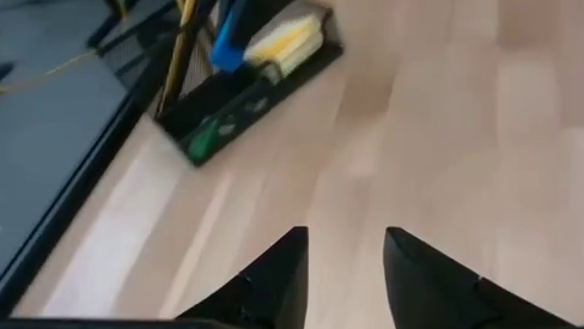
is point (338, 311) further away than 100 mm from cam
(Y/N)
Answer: Y
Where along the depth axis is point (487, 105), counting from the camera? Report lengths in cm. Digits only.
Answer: 32.5
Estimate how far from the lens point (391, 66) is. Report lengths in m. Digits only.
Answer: 0.391
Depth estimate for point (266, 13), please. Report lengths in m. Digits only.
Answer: 0.248
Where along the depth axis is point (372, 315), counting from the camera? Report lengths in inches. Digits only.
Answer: 9.8
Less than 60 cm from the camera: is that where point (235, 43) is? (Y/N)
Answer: Y
